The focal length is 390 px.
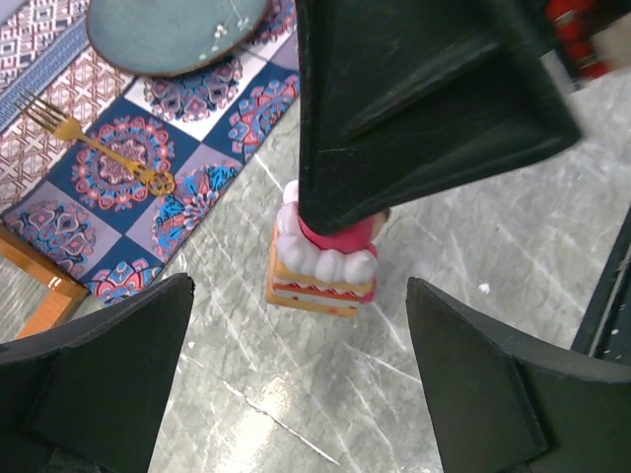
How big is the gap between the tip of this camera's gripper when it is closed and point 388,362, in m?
0.180

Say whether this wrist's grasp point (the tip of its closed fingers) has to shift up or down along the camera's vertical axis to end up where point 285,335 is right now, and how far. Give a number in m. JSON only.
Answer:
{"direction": "down", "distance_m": 0.061}

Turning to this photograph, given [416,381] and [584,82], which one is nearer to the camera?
[584,82]

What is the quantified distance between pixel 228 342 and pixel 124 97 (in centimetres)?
29.3

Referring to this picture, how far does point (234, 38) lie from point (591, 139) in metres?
0.362

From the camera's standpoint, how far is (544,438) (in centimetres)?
6.3

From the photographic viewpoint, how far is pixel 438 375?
111mm

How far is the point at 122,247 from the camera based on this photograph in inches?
13.80

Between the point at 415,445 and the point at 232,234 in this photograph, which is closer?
the point at 415,445

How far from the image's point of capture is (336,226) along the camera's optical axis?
0.121 m

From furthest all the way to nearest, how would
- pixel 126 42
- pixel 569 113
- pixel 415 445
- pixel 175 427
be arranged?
pixel 126 42 > pixel 175 427 > pixel 415 445 > pixel 569 113

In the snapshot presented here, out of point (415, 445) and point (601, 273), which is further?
point (601, 273)

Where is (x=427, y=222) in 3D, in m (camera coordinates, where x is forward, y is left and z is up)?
(0.333, -0.098, 0.014)

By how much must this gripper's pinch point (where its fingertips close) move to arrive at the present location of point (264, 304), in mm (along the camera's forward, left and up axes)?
(175, 36, -38)

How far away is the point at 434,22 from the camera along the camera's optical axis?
0.255ft

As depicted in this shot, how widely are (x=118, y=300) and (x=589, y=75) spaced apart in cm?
34.0

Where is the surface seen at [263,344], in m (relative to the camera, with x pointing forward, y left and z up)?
(0.313, 0.041, -0.086)

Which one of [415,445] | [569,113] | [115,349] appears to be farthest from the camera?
[415,445]

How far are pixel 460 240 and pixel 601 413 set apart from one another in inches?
11.29

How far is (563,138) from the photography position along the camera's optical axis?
0.072m

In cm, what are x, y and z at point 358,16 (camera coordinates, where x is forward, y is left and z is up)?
(8.2, -0.9, 4.8)

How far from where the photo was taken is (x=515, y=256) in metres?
0.315

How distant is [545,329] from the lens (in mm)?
294

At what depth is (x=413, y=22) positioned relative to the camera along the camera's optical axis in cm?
7.9

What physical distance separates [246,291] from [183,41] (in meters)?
0.291

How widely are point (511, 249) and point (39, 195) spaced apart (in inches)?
17.60

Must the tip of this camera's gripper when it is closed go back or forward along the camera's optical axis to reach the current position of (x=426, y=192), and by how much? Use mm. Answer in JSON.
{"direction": "back", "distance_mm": 50}
